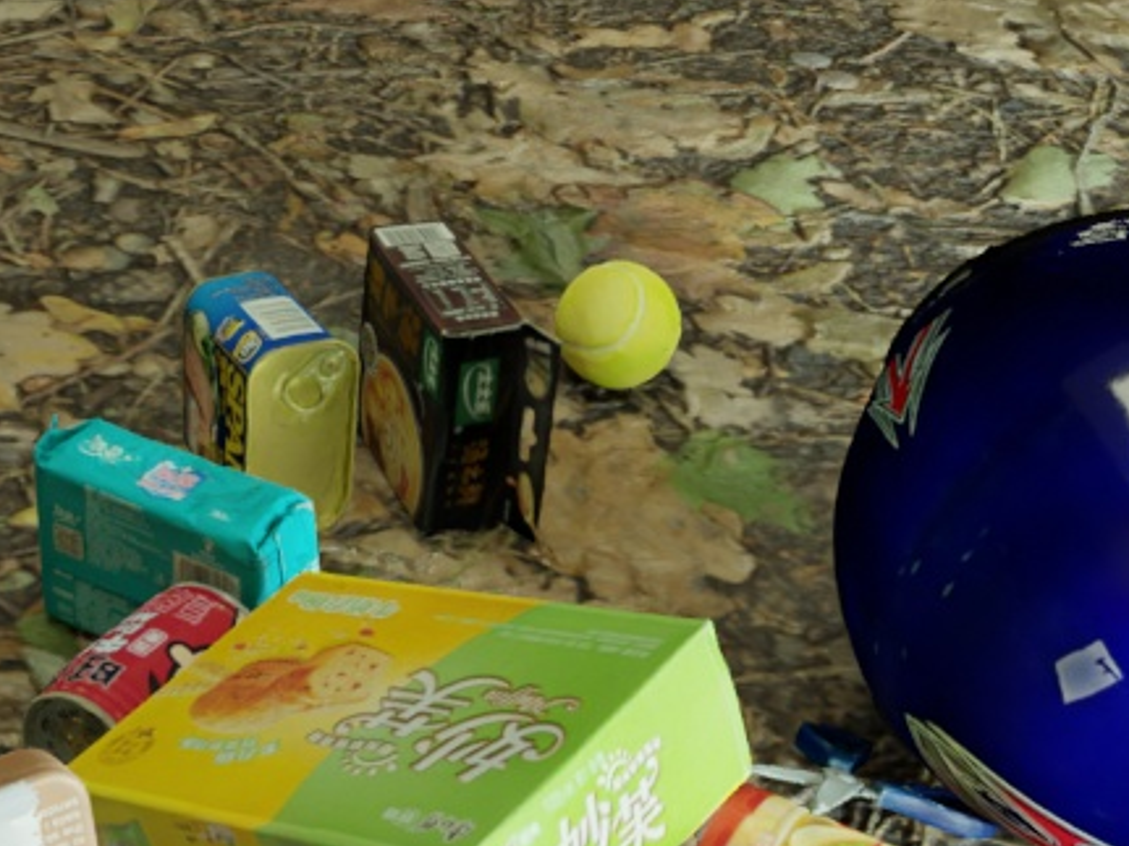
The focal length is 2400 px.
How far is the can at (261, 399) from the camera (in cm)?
113.6
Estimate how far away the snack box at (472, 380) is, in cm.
114.7
